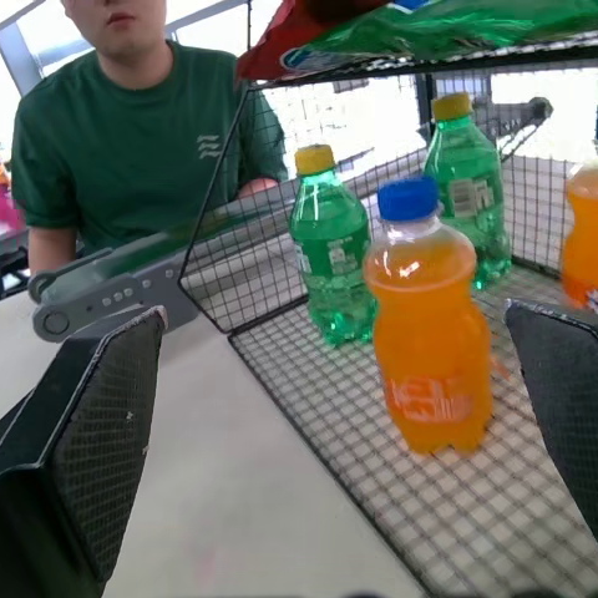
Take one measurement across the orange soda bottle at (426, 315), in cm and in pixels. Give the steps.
Physical size ≈ 5.5 cm
Edges: (375, 321), (478, 309)
Size in pixels = sqrt((478 - 375)^2 + (321 - 309)^2) = 104 px
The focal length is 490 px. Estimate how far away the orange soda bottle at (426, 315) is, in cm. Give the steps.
Distance = focal length * physical size / size in pixels = 490 * 5.5 / 104 = 25.9 cm
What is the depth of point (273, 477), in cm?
30.7
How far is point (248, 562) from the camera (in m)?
0.260
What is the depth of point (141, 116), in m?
0.831
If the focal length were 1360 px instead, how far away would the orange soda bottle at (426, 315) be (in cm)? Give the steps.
Distance = focal length * physical size / size in pixels = 1360 * 5.5 / 104 = 71.9 cm
